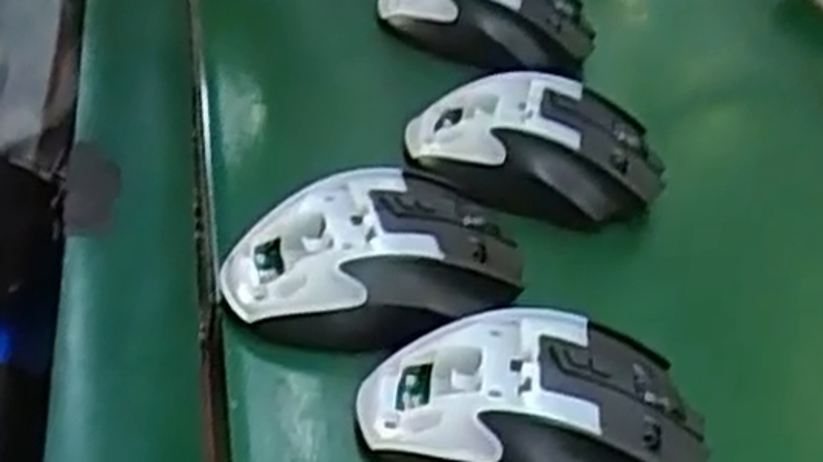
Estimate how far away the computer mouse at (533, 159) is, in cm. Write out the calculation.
Edges: (407, 122), (662, 188)
True size ~ 12.1 cm
Apparent size = sqrt((662 - 407)**2 + (188 - 122)**2) = 263 px
Focal length ~ 1130 px
Depth = focal length * true size / apparent size = 1130 * 12.1 / 263 = 52.0 cm
